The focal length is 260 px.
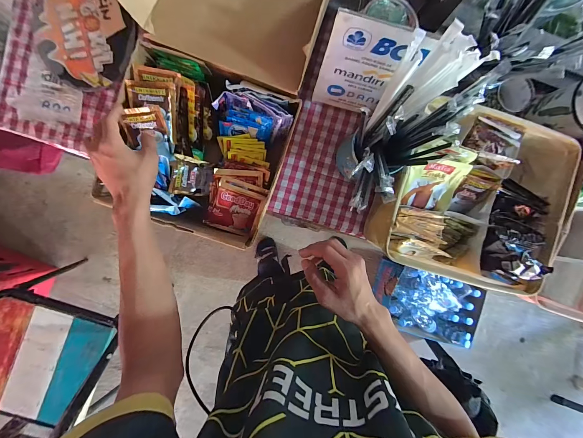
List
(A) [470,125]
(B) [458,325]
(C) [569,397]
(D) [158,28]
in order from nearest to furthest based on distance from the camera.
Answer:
(D) [158,28]
(A) [470,125]
(B) [458,325]
(C) [569,397]

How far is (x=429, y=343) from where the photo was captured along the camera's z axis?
4.432 feet

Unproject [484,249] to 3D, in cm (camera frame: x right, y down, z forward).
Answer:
(35.2, 5.5, 47.9)

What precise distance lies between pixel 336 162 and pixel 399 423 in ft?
1.37

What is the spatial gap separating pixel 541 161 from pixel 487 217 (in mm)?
157

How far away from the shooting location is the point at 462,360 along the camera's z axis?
163.8cm

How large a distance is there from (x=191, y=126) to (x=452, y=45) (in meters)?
0.39

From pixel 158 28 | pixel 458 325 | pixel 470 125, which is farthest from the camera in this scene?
pixel 458 325

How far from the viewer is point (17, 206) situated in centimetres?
134.4

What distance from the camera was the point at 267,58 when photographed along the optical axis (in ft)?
1.40

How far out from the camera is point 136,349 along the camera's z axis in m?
0.32

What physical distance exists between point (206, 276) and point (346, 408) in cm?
122.8

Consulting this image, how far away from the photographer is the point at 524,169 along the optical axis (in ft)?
1.73

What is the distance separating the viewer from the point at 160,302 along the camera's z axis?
356 millimetres

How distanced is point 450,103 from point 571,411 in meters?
2.42

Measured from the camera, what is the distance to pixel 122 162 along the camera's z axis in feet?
1.13

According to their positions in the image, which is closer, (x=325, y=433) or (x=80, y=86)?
(x=325, y=433)

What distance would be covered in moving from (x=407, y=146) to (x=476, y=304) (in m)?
1.22

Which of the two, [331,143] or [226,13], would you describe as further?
[331,143]

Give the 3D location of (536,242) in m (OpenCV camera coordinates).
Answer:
(0.416, 0.039, 0.446)

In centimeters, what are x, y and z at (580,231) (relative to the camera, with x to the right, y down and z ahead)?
(55.5, 2.4, 50.3)

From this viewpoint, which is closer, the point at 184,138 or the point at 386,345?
the point at 386,345

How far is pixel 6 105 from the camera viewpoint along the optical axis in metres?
0.49
